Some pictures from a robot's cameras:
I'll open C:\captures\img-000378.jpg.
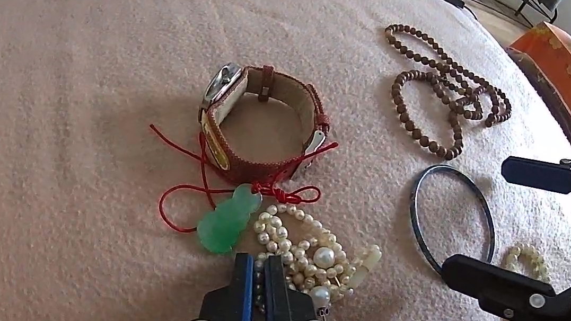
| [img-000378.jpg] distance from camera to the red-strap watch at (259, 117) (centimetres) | 15.9 |
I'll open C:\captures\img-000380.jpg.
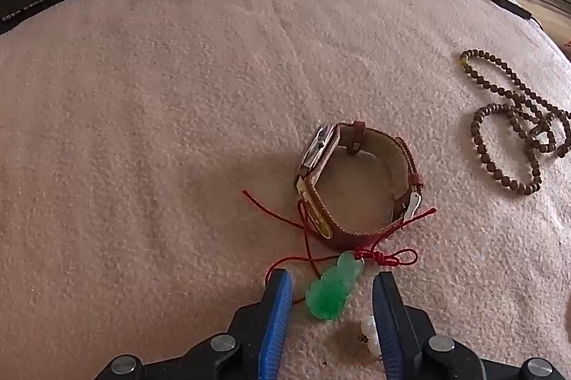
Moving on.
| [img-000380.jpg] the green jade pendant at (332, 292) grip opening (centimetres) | 1.5 |
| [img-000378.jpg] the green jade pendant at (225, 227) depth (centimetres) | 12.3 |
